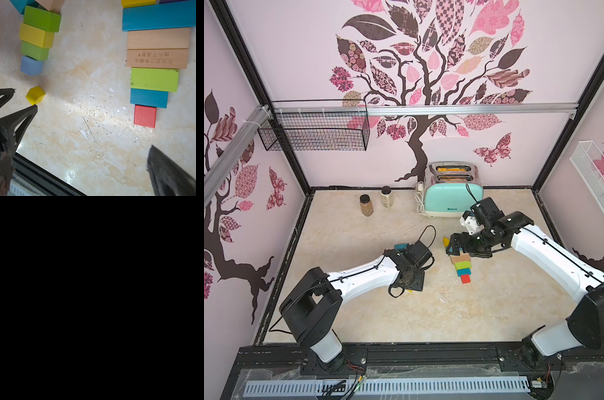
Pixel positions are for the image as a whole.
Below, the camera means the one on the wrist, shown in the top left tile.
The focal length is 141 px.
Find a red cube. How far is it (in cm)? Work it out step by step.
Position in the image: (145, 115)
Endpoints: (143, 126), (146, 106)
Size in pixels = sqrt((146 - 143)^2 + (126 - 106)^2) = 20 px
Actual size: about 3.0 cm
Depth = focal length * actual size / size in pixels = 141 * 3.0 / 20 = 21.1 cm
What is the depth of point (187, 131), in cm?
20.9
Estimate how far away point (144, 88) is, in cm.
21.0
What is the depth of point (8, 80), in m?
0.35
